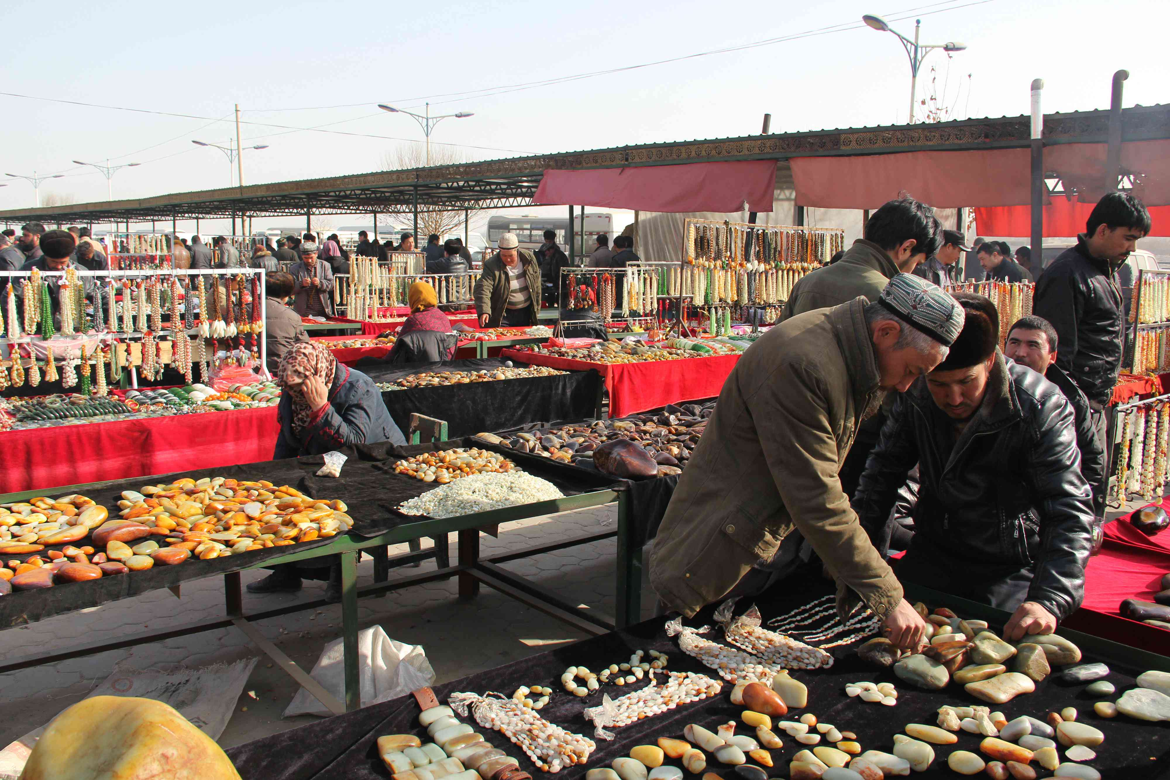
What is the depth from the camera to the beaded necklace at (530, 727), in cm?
168.4
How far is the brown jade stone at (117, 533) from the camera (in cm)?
260.4
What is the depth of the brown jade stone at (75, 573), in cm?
228.9
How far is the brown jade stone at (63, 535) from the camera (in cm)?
260.4
